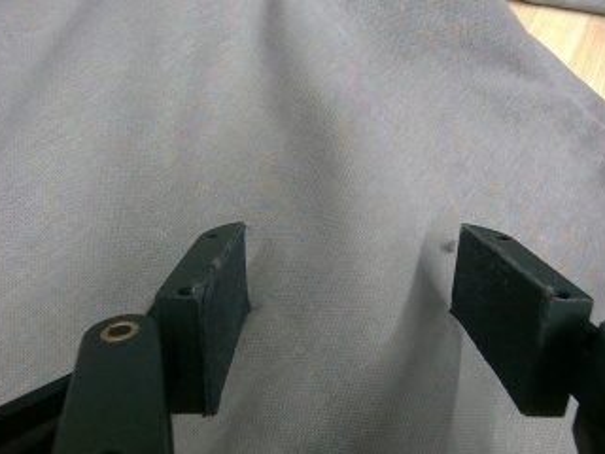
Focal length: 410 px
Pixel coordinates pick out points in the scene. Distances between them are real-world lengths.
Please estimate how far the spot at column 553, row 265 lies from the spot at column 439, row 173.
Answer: Around 4 centimetres
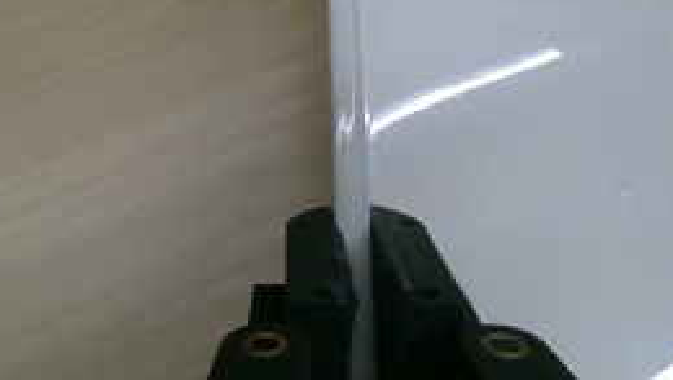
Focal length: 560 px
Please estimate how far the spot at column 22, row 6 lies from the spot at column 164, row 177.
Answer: Around 9 centimetres
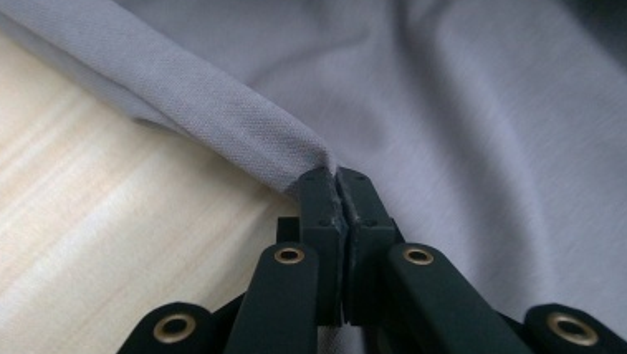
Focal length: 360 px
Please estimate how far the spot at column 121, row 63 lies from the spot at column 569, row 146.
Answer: Around 14 centimetres
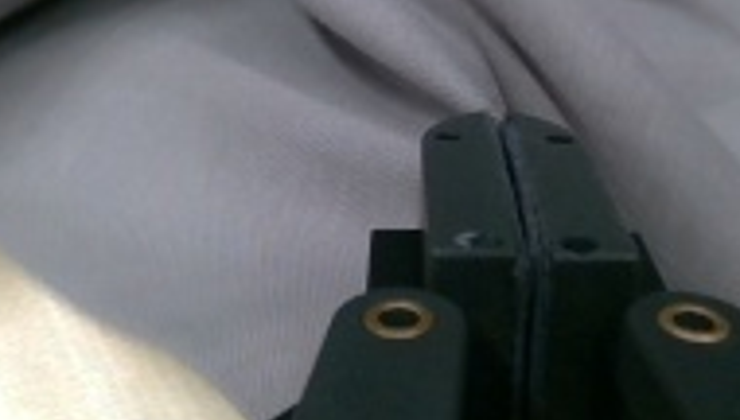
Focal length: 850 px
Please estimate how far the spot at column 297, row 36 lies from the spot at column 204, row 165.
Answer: Around 3 centimetres
